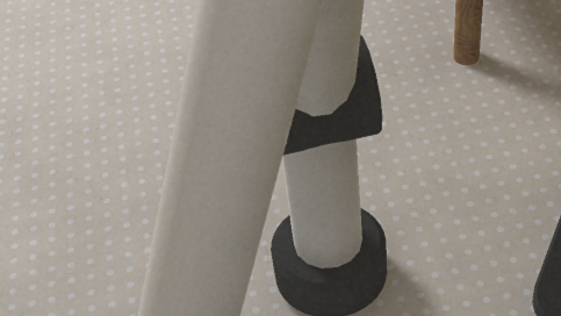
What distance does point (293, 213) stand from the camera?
559 millimetres

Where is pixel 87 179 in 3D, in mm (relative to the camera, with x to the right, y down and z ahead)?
(-140, 16, 700)

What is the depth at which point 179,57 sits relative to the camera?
30.90 inches

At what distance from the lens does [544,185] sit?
0.654 meters

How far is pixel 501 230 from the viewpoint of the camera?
63.1 centimetres

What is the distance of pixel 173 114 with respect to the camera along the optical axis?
739 millimetres

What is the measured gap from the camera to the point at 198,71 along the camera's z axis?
0.335 metres

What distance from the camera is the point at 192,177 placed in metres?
0.351

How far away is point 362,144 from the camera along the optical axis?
27.45 inches

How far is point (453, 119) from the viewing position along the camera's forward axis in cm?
70.6

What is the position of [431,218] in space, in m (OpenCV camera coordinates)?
(0.101, 0.041, 0.643)

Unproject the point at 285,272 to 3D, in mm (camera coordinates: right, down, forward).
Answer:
(3, 70, 584)
